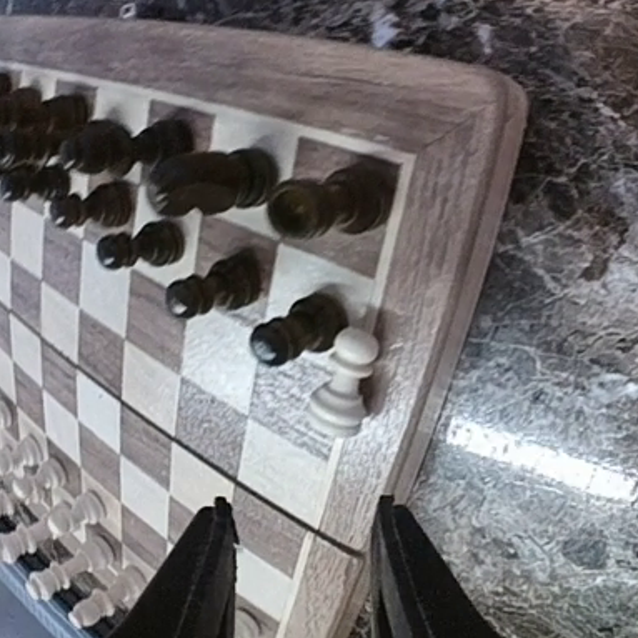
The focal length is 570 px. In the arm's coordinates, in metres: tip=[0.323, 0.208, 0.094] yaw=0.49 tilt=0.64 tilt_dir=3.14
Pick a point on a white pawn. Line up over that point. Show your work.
White pawn: pixel (337, 410)
Where the gripper would land: (429, 408)
Offset right in the image ≈ -0.021 m
Offset up in the image ≈ 0.000 m
Image right, in the arm's axes = (cos(yaw), sin(yaw)) = (cos(0.49), sin(0.49)) = (0.882, 0.471)
Image up, in the arm's axes = (-sin(yaw), cos(yaw)) = (-0.471, 0.882)
Move = offset right × image right + offset up × image up = -0.021 × (0.882, 0.471) + 0.000 × (-0.471, 0.882) = (-0.019, -0.010) m
Target = tip + move = (0.323, 0.208) + (-0.019, -0.010) = (0.304, 0.198) m
Distance to move = √((-0.019)² + (-0.010)²) = 0.021 m
Lined up to begin with (within 0.02 m)? 0.021 ≥ 0.02, so no
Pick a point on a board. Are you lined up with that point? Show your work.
Board: pixel (162, 415)
Where the gripper would land: (429, 408)
Offset right in the image ≈ -0.101 m
Offset up in the image ≈ -0.029 m
Image right, in the arm's axes = (cos(yaw), sin(yaw)) = (cos(0.49), sin(0.49)) = (0.882, 0.471)
Image up, in the arm's axes = (-sin(yaw), cos(yaw)) = (-0.471, 0.882)
Move = offset right × image right + offset up × image up = -0.101 × (0.882, 0.471) + (-0.029) × (-0.471, 0.882) = (-0.075, -0.073) m
Target = tip + move = (0.323, 0.208) + (-0.075, -0.073) = (0.248, 0.135) m
Distance to move = √((-0.075)² + (-0.073)²) = 0.105 m
Lined up (within 0.02 m)? 0.105 ≥ 0.02, so no
